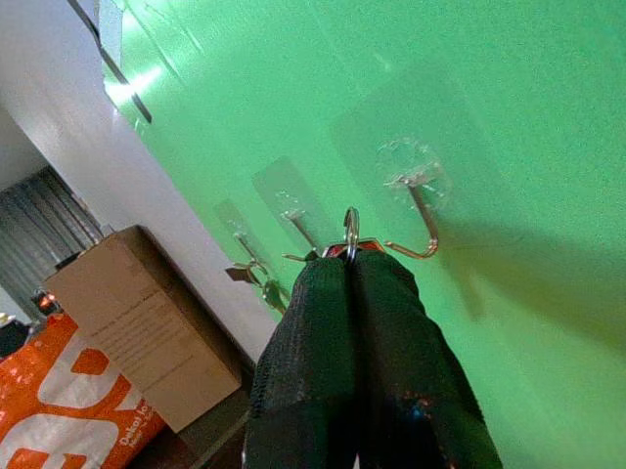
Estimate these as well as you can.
please estimate depth for the spot at [594, 268]
Measure in m. Roughly is fine.

0.09 metres.

Does the camera see the spot at [581, 204] from a shorter distance than the spot at [554, 416]?

Yes.

Straight-line distance, the spot at [171, 416] to the spot at [581, 204], in m? Roughly is fine.

They're about 0.86 metres apart.

Estimate the distance between the camera and the spot at [528, 248]. Measure in m. Roughly is fine.

I'd say 0.10 metres.

